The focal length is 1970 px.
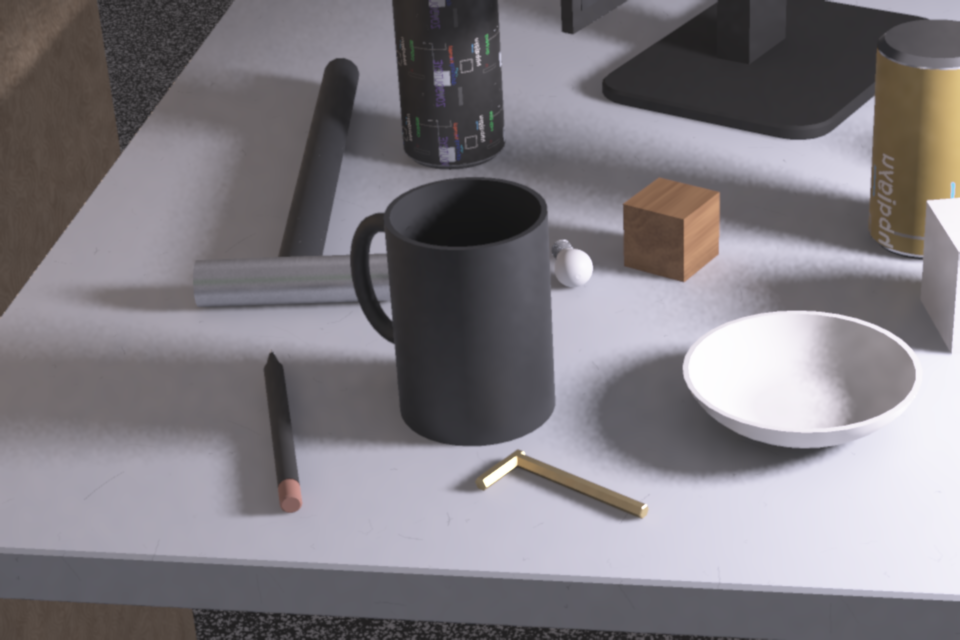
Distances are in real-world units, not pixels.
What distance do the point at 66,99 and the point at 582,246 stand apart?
67.5 cm

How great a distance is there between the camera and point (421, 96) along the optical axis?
4.026 feet

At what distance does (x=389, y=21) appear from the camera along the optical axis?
1488 millimetres

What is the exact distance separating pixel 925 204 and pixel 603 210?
0.198 m

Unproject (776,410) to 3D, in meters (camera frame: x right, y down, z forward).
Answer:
(0.147, 0.045, 0.974)

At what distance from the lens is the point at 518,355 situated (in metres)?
0.950

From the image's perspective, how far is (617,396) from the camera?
39.43 inches

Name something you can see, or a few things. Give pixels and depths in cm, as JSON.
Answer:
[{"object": "monitor", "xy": [753, 64], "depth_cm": 135.0}, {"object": "block", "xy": [671, 229], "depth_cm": 109.2}]

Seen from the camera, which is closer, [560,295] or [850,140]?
[560,295]

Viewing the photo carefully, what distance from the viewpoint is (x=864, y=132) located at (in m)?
1.267

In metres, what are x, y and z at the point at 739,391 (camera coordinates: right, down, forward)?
(0.131, 0.036, 0.990)

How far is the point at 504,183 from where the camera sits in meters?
0.976

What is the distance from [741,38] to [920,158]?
293 millimetres

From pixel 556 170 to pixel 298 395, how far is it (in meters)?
0.296

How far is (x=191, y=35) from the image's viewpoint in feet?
12.940

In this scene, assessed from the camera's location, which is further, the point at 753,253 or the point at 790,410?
the point at 753,253

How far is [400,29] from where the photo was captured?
1.217 metres

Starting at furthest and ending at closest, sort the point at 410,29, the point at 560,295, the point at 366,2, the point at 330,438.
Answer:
the point at 366,2
the point at 410,29
the point at 560,295
the point at 330,438
